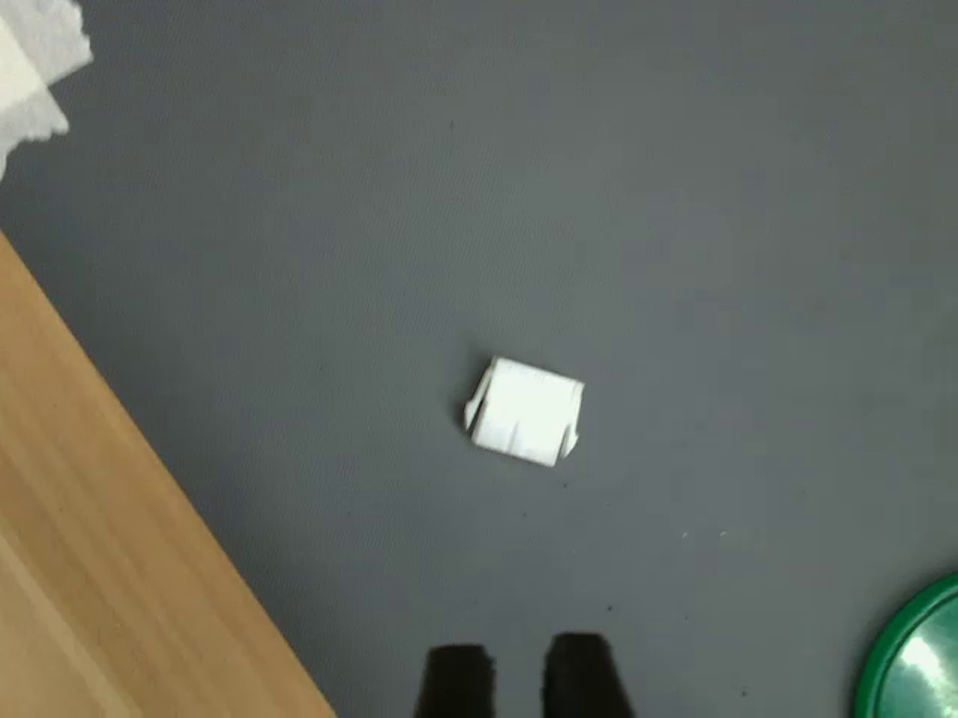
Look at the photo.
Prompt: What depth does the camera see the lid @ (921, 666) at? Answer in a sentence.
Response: The lid @ (921, 666) is at a depth of 0.277 m.

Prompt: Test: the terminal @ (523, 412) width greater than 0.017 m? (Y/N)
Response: Y.

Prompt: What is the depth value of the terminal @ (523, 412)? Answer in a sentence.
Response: From the viewpoint of this photo, the terminal @ (523, 412) is 0.246 m away.

